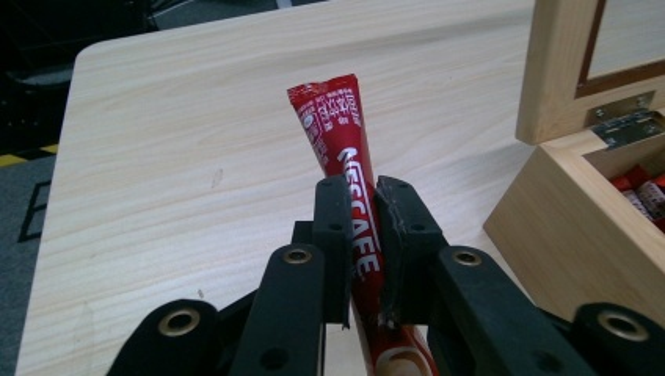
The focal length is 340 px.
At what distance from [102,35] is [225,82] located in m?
1.358

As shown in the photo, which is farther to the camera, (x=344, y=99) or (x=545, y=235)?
(x=545, y=235)

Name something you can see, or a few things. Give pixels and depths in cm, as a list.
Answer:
- red stick (337, 137): 11.4 cm

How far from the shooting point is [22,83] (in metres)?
1.172

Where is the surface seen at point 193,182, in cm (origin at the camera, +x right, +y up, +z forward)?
(-9.6, 0.4, 23.5)

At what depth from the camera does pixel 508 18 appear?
359 millimetres

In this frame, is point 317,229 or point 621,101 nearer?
point 317,229

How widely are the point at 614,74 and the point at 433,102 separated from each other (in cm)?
13.7

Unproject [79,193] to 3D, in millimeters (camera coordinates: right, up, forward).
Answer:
(-174, -4, 231)

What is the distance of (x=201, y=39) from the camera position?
344mm

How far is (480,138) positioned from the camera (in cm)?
25.4

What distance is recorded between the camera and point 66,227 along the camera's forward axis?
0.215m

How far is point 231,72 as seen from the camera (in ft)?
1.017

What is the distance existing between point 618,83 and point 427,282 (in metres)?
0.146

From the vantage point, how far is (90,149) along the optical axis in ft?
0.839

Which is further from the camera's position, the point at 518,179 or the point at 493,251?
the point at 493,251

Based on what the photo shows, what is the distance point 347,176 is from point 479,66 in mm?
261

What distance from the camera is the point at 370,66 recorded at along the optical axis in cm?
31.1
